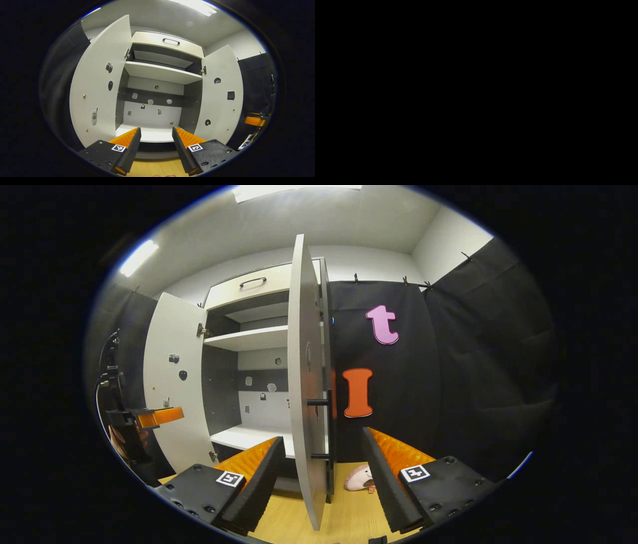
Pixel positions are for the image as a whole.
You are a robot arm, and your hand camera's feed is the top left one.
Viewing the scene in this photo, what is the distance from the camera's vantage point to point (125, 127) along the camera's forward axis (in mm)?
488

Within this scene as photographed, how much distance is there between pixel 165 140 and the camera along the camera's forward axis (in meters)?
0.384

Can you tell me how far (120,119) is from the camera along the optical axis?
1.652ft

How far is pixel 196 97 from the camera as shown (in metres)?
0.497

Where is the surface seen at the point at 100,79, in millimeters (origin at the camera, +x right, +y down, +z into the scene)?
(-157, -33, 178)

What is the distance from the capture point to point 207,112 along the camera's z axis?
35.6 centimetres

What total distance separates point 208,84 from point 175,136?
1.300 feet

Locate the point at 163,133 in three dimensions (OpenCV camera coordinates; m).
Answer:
(0.048, 0.361, 0.496)

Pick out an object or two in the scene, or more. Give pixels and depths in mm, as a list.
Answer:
- hinge (204,70): 423 mm
- cabinet doors (98,86): 171 mm
- shelf (160,72): 485 mm

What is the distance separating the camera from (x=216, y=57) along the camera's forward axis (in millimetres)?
311

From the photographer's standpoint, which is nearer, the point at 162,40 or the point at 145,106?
the point at 162,40

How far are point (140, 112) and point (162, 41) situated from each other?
2.106 ft

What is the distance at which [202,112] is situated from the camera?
1.305ft

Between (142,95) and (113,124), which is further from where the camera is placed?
(142,95)

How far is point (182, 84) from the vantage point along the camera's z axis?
0.708 m

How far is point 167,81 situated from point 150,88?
0.535 feet

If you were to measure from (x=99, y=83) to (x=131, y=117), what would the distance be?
54.5 centimetres

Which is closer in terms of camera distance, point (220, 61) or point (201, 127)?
point (220, 61)
